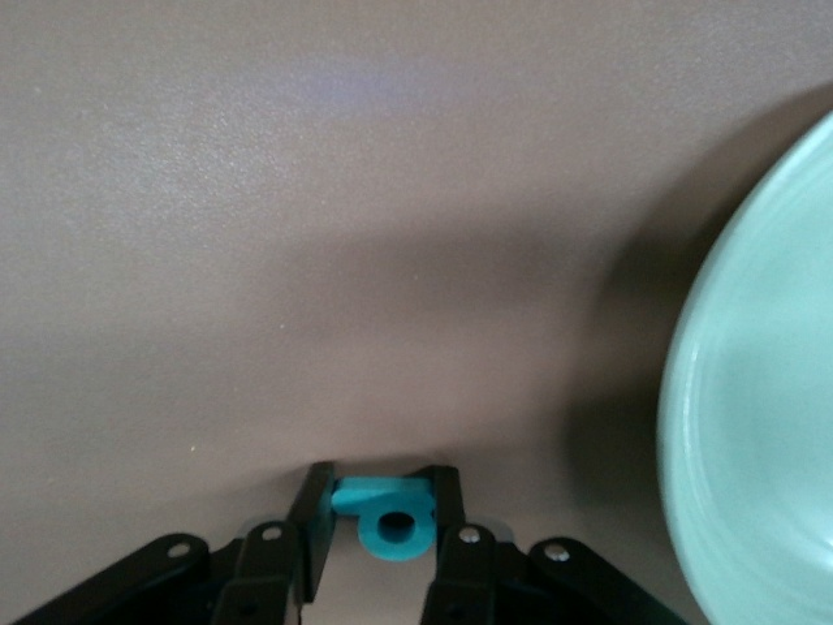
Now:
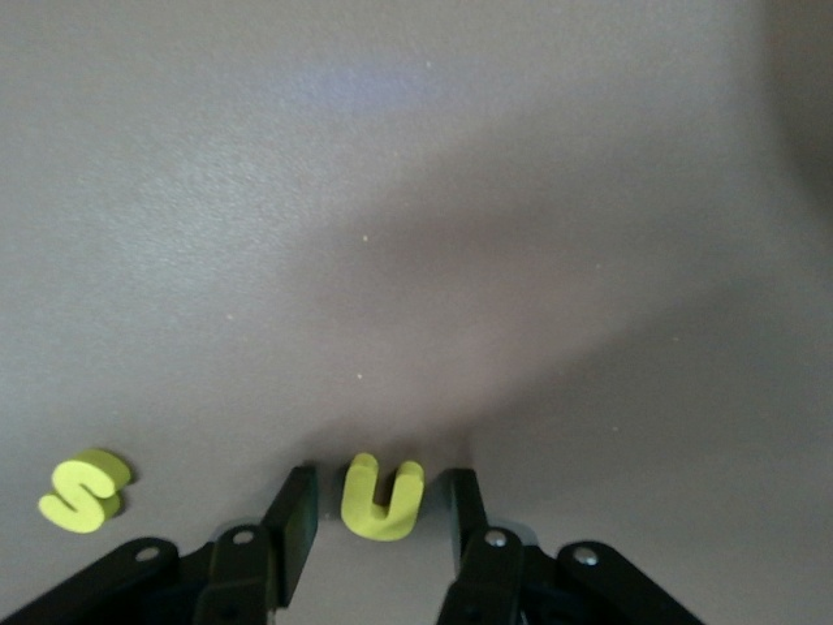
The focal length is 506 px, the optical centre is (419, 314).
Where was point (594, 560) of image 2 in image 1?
on the gripper
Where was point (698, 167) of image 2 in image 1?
[496, 467]
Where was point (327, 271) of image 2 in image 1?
[152, 463]
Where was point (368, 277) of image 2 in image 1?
[188, 478]
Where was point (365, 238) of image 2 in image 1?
[193, 446]
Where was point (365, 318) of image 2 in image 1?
[177, 510]
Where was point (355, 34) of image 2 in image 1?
[226, 277]
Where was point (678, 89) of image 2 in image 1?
[494, 402]
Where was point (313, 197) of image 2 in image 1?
[153, 399]
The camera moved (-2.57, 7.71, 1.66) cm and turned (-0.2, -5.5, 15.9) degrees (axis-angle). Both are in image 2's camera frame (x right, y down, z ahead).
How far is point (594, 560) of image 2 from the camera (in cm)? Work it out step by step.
Match in image 1: it moves with the camera, so can't triangulate
Estimated depth ≈ 10.5 cm
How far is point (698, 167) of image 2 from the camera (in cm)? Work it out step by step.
Match in image 1: (496, 467)
Lens distortion: small
Corrected for the turn = (496, 467) rotated by (0.2, 5.5, -15.9) degrees = (586, 434)
Parallax in y = 434 - 167 = 267 px
Pixels from centre = 434 - 314 = 120 px
Depth = (focal length · move down - pixels from centre · move ahead) / parallax = (506 · 7.71 - 120 · 1.66) / 267 = (3901.26 - 199.2) / 267 = 3702.06 / 267 = 13.9 cm
